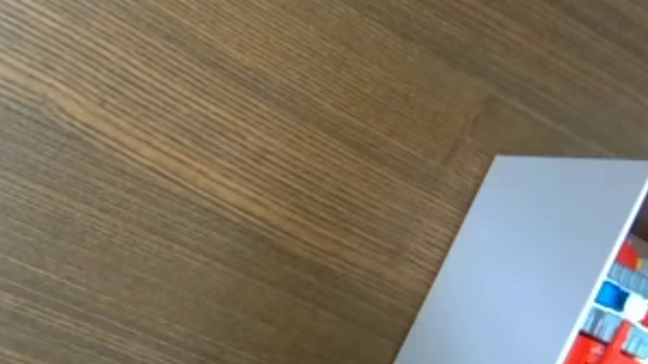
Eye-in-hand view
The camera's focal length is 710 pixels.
Depth estimate for point column 248, row 287, please. Give it in cm. Roughly is fine. -> That's 29 cm.
How far apart, point to point, are point column 360, row 215 and point column 297, row 308, in cm? Roughly is fine. -> Estimated: 5 cm.
farther from camera: point column 562, row 271 or point column 360, row 215? -> Point column 360, row 215 sits farther back.
What's the camera depth reading for point column 579, row 44, in cm? Roughly is fine. -> Point column 579, row 44 sits about 34 cm away.
How long would a straight line from point column 579, row 44 to point column 187, row 146 be, in cm? Roughly is fine. -> It comes to 18 cm.
What depth would a depth sensor at the camera report for point column 297, row 308, in cm? Roughly is fine. -> Approximately 30 cm.
